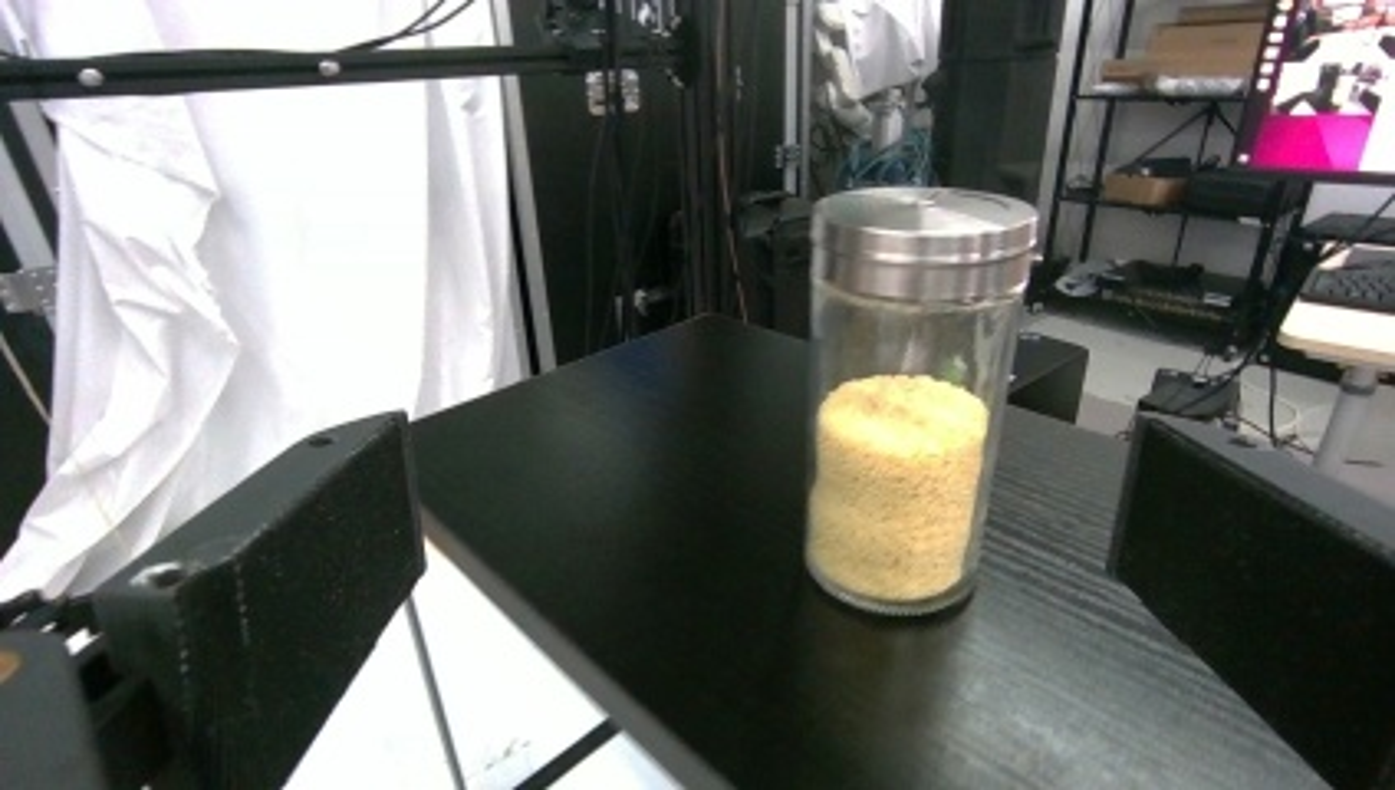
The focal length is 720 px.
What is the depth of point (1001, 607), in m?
0.188
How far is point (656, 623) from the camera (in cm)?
18.8
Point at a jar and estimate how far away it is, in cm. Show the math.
Position in the image: (913, 396)
Edges: (814, 398), (1002, 404)
Size in pixels = √((1002 − 814)² + (404 − 398)²) = 188 px
Actual size ≈ 4.4 cm
Distance from the camera = focal length × actual size ÷ size in pixels = 720 × 4.4 ÷ 188 = 16.9 cm
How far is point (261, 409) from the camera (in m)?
1.577
